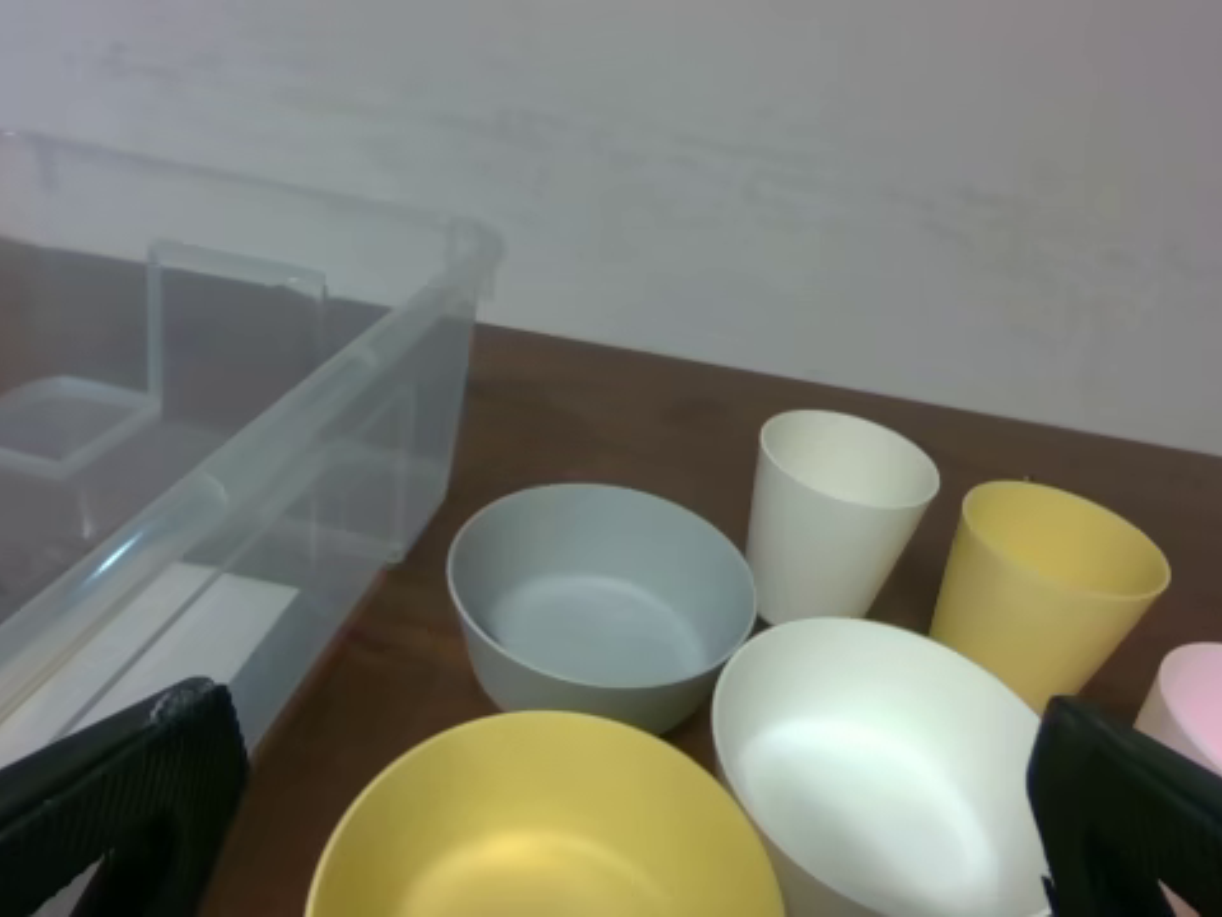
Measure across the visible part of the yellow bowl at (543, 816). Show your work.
True span ≈ 10.8 cm
Edges: (347, 813), (742, 813)
Span in pixels = 742 - 347 = 395 px
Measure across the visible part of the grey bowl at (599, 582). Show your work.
True span ≈ 11.8 cm
Edges: (450, 581), (749, 627)
Span in pixels = √((749 - 450)² + (627 - 581)²) = 303 px
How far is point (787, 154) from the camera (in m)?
0.541
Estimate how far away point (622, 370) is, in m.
0.591
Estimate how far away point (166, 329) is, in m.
0.421
